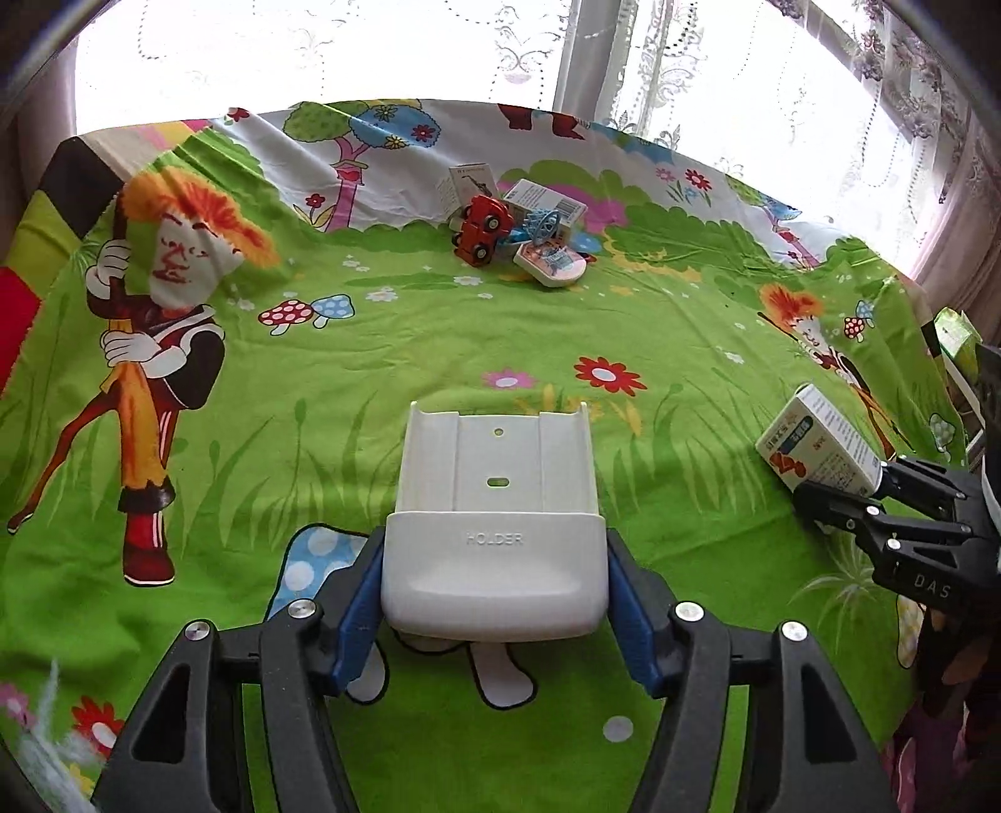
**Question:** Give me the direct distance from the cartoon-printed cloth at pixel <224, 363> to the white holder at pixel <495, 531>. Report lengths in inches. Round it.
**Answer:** around 7 inches

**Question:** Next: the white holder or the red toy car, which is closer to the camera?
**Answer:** the white holder

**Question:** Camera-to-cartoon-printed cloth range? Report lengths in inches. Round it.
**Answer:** around 7 inches

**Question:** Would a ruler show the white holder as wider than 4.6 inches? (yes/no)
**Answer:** no

